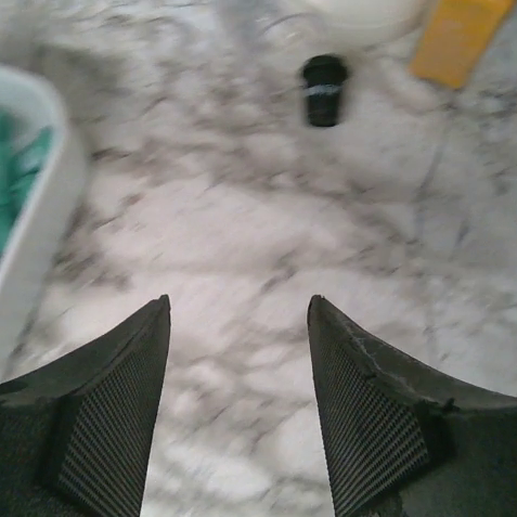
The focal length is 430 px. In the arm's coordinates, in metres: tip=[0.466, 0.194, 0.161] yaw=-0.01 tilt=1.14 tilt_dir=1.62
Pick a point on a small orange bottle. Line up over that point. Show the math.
Small orange bottle: pixel (463, 24)
Spot straight below the gripper: (265, 340)
Gap right in the picture ≈ 0.127 m
Gap up in the picture ≈ 0.178 m
Picture right, in the arm's axes = (cos(yaw), sin(yaw)) = (cos(-0.01), sin(-0.01)) = (1.000, -0.010)
Picture up, in the arm's axes = (-sin(yaw), cos(yaw)) = (0.010, 1.000)
Move = gap right * picture right + gap up * picture up = 0.127 * (1.000, -0.010) + 0.178 * (0.010, 1.000) = (0.129, 0.177) m
Target = tip + move = (0.466, 0.194) + (0.129, 0.177) = (0.595, 0.371) m
Distance to move = sqrt(0.129^2 + 0.177^2) = 0.219 m
Lined up before the move (within 0.02 m)? 0.219 >= 0.02, so no
